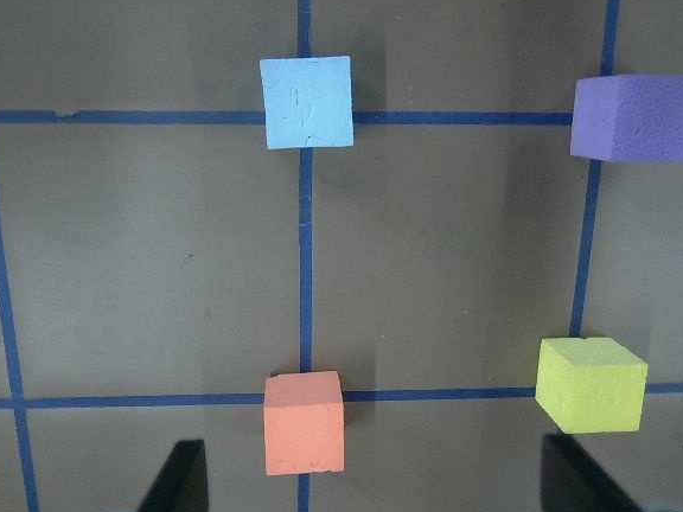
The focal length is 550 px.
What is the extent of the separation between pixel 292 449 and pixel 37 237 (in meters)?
0.262

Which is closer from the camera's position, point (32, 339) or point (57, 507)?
point (32, 339)

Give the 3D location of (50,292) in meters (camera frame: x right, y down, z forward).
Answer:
(-0.237, 0.030, 0.445)

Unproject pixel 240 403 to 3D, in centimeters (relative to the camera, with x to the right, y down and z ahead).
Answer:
(-8.9, 12.9, 48.1)

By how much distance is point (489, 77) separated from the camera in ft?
1.414

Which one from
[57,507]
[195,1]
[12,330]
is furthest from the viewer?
[57,507]

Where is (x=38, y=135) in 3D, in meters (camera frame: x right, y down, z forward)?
(-0.232, -0.092, 0.415)

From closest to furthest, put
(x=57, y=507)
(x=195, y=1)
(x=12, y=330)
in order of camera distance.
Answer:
(x=195, y=1)
(x=12, y=330)
(x=57, y=507)

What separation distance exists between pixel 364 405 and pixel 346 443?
0.132 ft

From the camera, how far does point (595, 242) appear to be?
47.1cm

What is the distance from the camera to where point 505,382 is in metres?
0.496

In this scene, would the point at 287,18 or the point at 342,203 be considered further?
the point at 342,203

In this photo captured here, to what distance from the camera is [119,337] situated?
458 millimetres

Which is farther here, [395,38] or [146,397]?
[146,397]

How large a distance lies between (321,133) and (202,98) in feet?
0.359

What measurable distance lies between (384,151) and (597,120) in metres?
0.157

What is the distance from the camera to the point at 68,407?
47.0 centimetres

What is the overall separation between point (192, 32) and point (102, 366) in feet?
0.924

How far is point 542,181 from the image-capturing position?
455 mm

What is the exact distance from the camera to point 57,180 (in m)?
0.424

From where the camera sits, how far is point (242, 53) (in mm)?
413

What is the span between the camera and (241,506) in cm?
50.6

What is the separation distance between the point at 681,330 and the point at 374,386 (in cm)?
27.8
